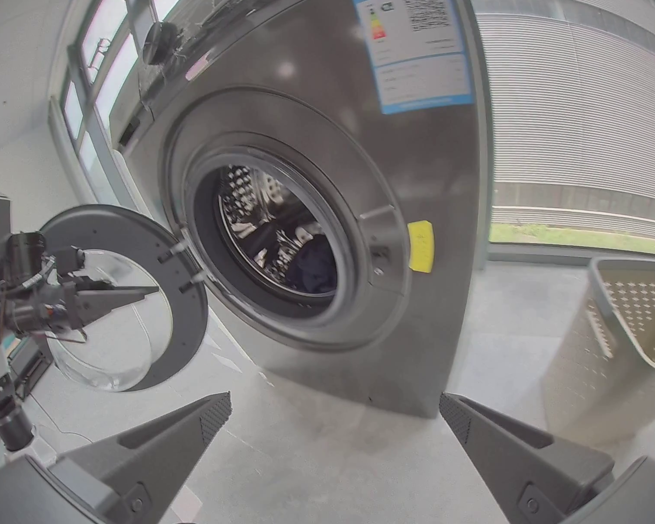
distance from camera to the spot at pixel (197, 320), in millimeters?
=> Around 451 millimeters.
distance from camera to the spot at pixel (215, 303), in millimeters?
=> Around 536 millimeters.
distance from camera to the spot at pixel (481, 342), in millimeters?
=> Around 566 millimeters.
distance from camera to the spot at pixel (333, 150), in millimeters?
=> Around 199 millimeters.
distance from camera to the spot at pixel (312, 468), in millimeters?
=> Around 408 millimeters.
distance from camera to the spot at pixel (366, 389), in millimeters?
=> Around 449 millimeters.
